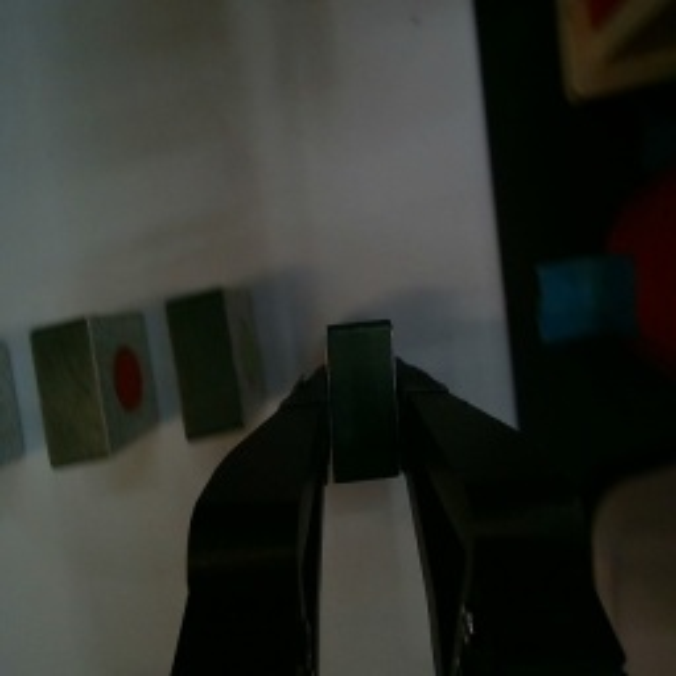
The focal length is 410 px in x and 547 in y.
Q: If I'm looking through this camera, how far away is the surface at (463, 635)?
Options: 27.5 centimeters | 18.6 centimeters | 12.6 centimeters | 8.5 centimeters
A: 8.5 centimeters
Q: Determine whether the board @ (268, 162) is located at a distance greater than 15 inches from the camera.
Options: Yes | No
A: No
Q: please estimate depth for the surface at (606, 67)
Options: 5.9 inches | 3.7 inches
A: 5.9 inches
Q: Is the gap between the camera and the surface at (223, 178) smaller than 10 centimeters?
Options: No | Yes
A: No
